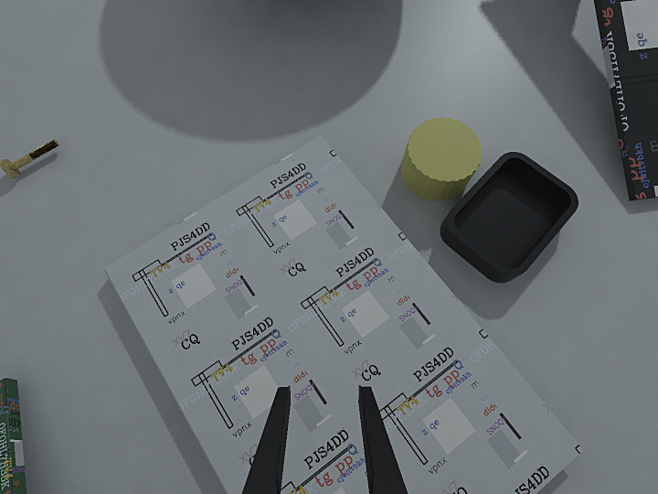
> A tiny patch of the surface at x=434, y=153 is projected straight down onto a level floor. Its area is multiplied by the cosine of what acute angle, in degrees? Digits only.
0
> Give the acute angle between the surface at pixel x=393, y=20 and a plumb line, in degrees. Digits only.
90
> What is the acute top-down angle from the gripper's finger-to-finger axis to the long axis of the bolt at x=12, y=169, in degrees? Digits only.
36
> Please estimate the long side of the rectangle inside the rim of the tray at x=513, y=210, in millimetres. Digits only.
62
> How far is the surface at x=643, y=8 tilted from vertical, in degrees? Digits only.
74
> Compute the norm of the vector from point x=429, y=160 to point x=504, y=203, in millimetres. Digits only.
55
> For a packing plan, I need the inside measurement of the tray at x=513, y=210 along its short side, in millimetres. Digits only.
44
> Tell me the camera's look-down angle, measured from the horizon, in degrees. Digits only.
71
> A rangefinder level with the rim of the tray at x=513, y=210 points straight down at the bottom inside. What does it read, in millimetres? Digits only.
12
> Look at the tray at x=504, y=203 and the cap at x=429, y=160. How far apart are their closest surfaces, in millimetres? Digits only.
4
